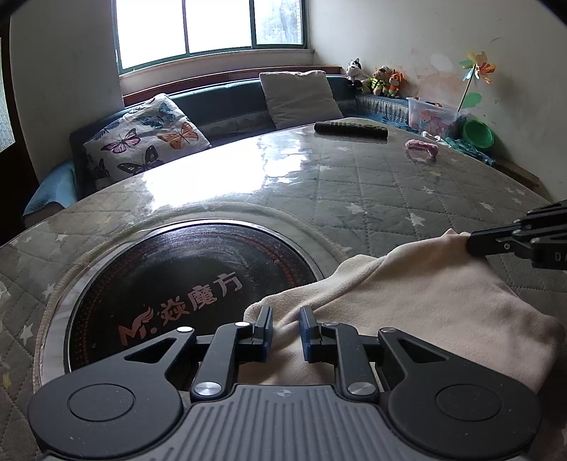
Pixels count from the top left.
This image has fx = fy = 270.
Query: Determine the distance from the table at (390, 199) to the surface at (116, 321). [inches]
Result: Around 12.6 inches.
Query: please estimate depth for the black remote at (351, 128)
[inches]
Result: 20.3 inches from the camera.
Query: How far would I have to move to get from the cream fleece garment at (418, 298) to the black round hotplate at (191, 284) in a straight line in inches?
Result: It's about 7.0 inches.
Query: Give the depth of the cream fleece garment at (418, 298) relative to the camera. [inches]
Result: That's 6.2 inches.
Query: Depth check: is the table at (390, 199) in front of the black round hotplate at (191, 284) from the camera's point of view? Write 1 for yes and 0 for no.
Result: 0
Query: I'd like to know the distance between the black remote at (351, 128) and the surface at (203, 344). [inches]
Result: They're about 21.6 inches apart.
Query: Relative to the surface at (471, 171), how far back does the surface at (175, 44) sit in inches?
Result: Approximately 52.8 inches.
Query: quick q: the surface at (280, 105) farther from cam than the surface at (203, 344)? Write 1 for yes and 0 for no.
Result: 1
